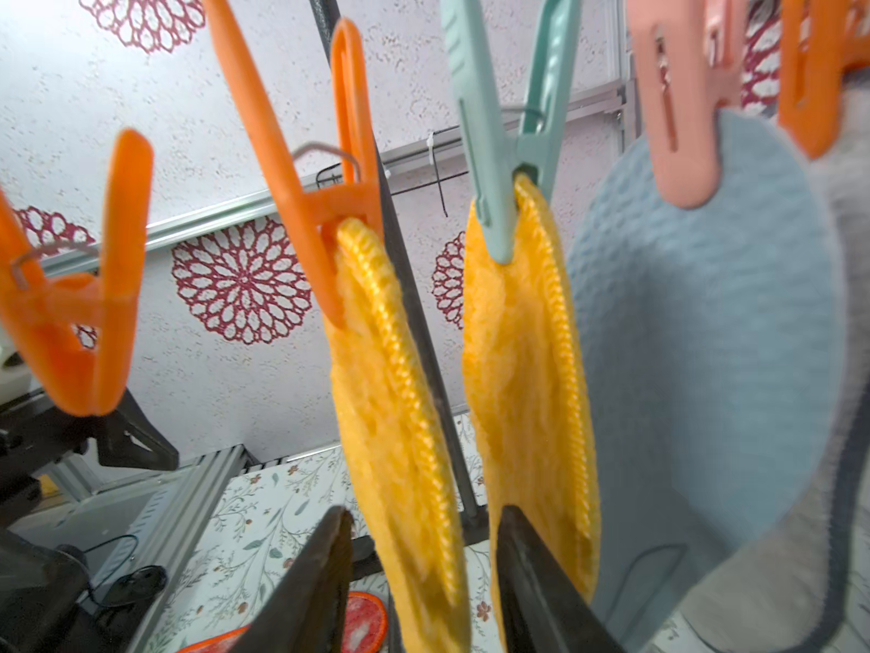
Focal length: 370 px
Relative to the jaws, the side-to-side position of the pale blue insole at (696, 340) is 7.8 cm to the right.
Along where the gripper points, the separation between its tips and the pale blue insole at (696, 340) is 3.0 cm.
